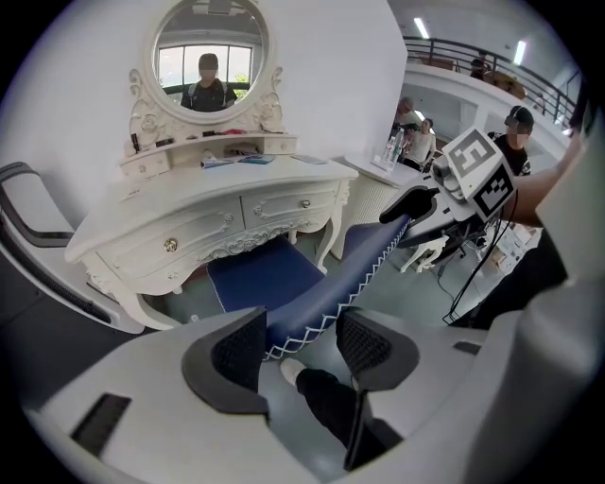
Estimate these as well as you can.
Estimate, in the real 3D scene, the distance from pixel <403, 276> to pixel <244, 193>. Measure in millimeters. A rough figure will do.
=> The straight-line distance between pixel <403, 276> and pixel <244, 193> is 1480mm.
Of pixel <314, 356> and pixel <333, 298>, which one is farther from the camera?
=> Checking pixel <333, 298> against pixel <314, 356>, the farther from the camera turns out to be pixel <314, 356>.
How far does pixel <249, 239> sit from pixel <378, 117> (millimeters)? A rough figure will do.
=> The actual distance between pixel <378, 117> and pixel <249, 239> is close to 1564mm.
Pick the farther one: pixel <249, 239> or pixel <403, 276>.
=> Between pixel <249, 239> and pixel <403, 276>, the object deeper in the scene is pixel <403, 276>.
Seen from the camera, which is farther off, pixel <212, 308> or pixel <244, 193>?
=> Comparing pixel <244, 193> and pixel <212, 308>, the more distant object is pixel <212, 308>.
